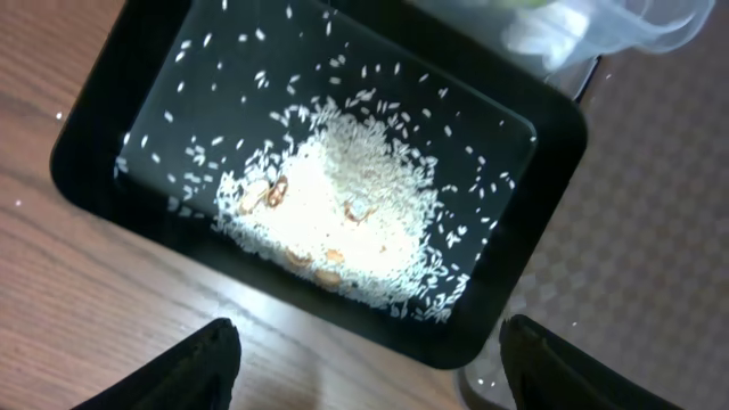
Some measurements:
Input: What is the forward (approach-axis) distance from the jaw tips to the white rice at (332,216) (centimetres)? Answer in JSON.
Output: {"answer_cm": 14.9}
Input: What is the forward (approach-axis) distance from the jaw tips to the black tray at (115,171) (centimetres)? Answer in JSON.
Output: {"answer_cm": 14.9}
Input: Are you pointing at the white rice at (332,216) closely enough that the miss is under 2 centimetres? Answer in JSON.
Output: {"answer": false}
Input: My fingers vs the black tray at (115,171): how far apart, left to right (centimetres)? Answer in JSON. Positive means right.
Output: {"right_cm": -16.1}
